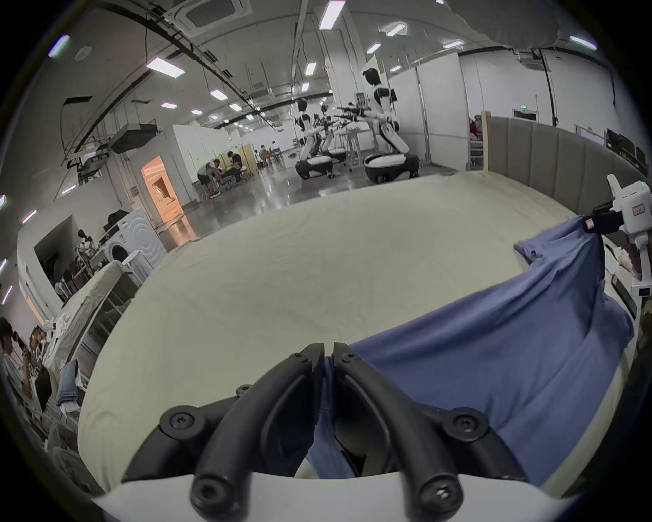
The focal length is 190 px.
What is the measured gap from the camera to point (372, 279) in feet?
1.22

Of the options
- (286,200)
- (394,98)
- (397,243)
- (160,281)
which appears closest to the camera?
(397,243)

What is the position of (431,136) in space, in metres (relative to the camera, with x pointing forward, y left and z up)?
(2.478, -1.758, 2.103)

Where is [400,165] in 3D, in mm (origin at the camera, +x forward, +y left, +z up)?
(2126, -938, 1218)

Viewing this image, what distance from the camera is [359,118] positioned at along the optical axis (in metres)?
2.06

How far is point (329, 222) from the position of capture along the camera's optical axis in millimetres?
629

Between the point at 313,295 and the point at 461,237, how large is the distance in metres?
0.39

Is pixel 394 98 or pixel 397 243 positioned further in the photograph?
pixel 394 98

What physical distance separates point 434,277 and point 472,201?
1.542 ft

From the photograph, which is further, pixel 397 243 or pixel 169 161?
pixel 169 161

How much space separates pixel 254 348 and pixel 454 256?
0.44 meters

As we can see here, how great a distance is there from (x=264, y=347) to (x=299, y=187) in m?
3.44

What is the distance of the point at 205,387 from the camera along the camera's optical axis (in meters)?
0.24

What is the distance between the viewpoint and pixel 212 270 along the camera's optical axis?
0.56 metres

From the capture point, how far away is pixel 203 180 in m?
5.17

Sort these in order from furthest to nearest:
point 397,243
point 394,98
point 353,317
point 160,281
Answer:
point 394,98, point 160,281, point 397,243, point 353,317

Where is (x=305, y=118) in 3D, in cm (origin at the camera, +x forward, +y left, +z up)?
(288.0, 38.8, 260.6)

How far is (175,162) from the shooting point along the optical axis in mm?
4785

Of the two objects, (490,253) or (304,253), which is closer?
(490,253)

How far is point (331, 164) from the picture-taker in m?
3.48

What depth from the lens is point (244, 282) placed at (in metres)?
0.46

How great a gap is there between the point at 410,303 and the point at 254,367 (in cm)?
27.9

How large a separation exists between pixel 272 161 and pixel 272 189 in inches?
141.34
